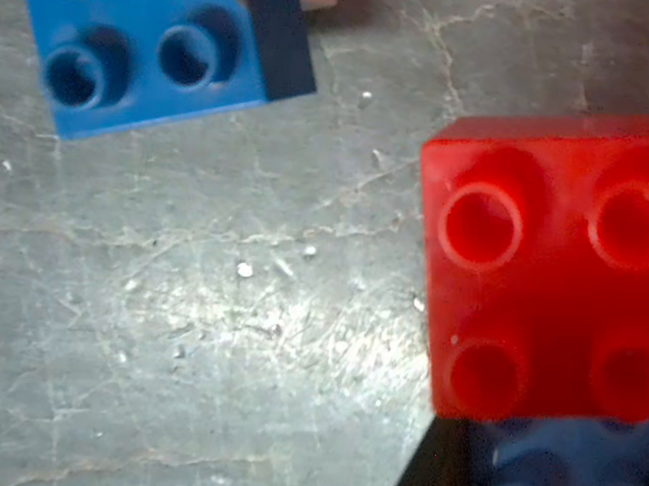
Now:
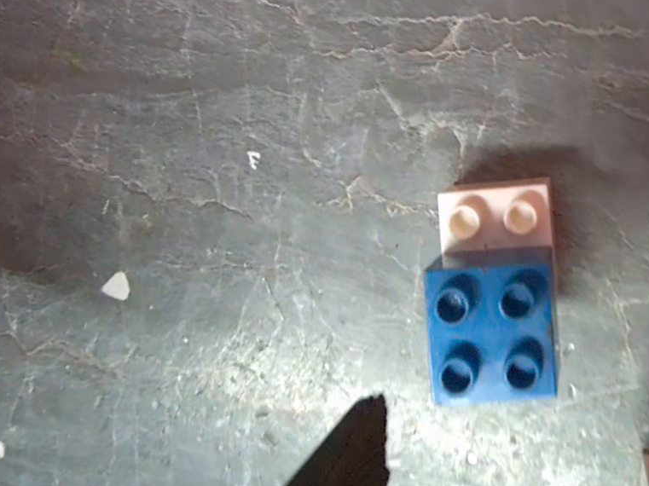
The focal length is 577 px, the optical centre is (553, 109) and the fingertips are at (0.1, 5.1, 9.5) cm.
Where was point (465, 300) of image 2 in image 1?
out of view
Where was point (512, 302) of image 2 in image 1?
out of view
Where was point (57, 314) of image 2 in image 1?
out of view
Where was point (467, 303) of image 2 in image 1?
out of view
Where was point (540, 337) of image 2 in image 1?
[227, 5]
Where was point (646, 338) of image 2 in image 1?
[478, 72]
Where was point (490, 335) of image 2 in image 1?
[138, 10]
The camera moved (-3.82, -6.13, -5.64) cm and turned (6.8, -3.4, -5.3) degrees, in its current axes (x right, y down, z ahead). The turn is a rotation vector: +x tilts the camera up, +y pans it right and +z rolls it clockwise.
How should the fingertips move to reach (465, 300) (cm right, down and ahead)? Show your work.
Match in image 1: out of view, so can't triangulate
Depth ~ 14.2 cm
Right of the camera ~ -2.2 cm
Down from the camera ~ 4.4 cm
Offset = (right, down, depth) - fingertips = (-2.2, 4.4, 14.2) - (0.1, 5.1, 9.5) = (-2.3, -0.7, 4.7) cm
Would closing now pinch that exact spot? no
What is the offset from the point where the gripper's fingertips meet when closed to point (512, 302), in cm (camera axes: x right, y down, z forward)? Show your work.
Match in image 1: out of view, so can't triangulate
Depth ~ 14.4 cm
Right of the camera ~ -1.0 cm
Down from the camera ~ 4.5 cm
Offset = (right, down, depth) - fingertips = (-1.0, 4.5, 14.4) - (0.1, 5.1, 9.5) = (-1.1, -0.6, 4.9) cm
Would closing now pinch that exact spot? no
